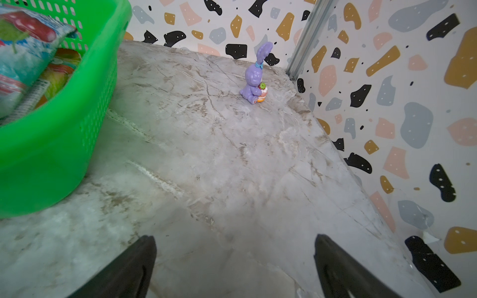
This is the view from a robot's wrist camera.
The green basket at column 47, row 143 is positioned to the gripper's left.
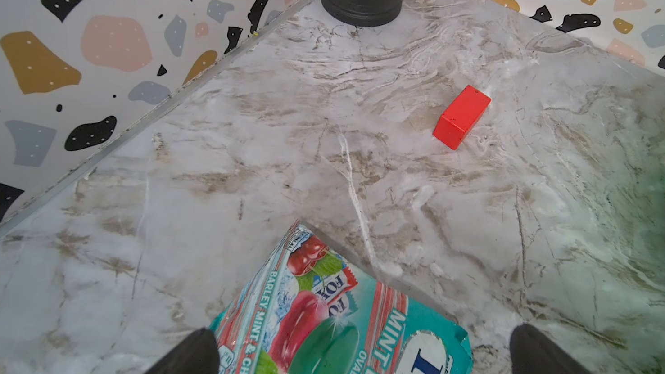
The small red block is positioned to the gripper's right.
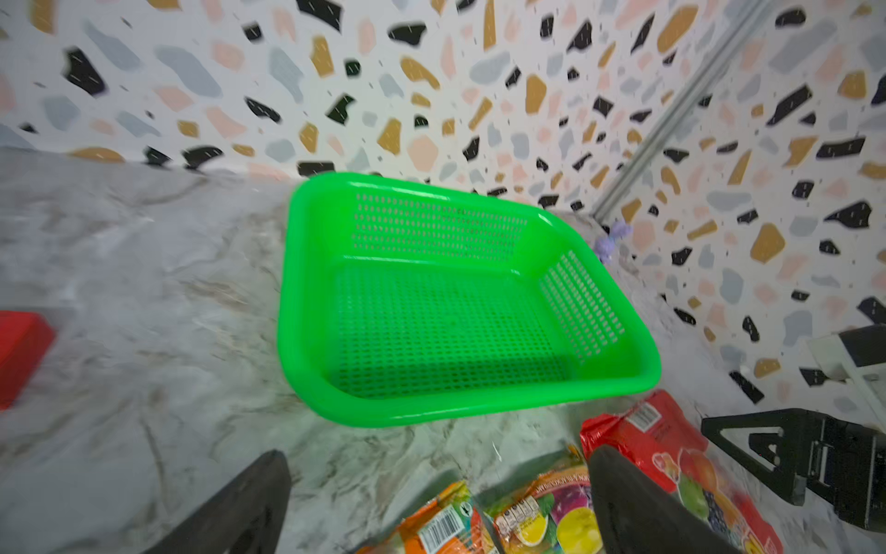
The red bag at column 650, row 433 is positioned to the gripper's right.
